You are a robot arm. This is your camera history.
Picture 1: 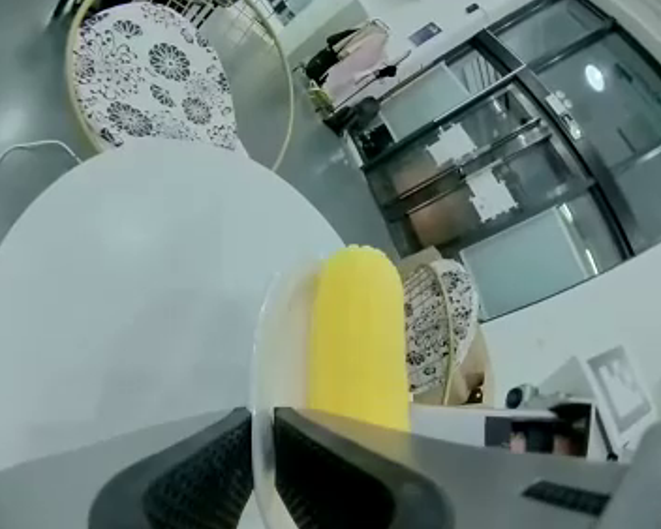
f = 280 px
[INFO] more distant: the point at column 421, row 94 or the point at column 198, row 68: point at column 421, row 94
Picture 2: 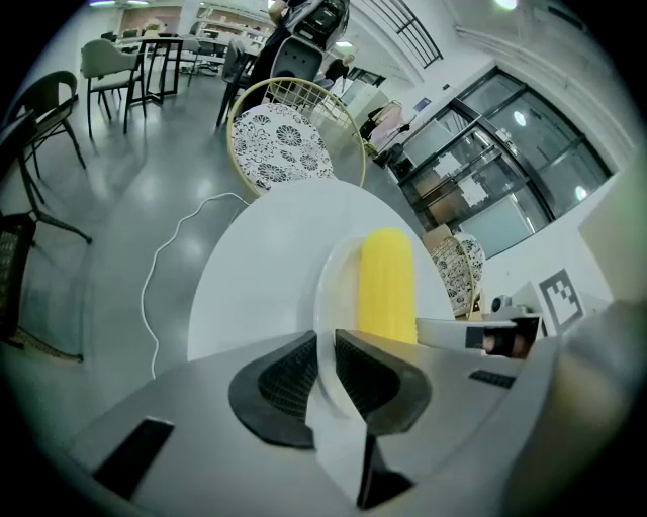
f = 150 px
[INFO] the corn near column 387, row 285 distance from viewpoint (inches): 5.0
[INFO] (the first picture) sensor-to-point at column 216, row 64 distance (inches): 22.3
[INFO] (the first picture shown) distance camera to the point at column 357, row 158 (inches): 167.8
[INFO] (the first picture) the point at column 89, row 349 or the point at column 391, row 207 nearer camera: point at column 89, row 349
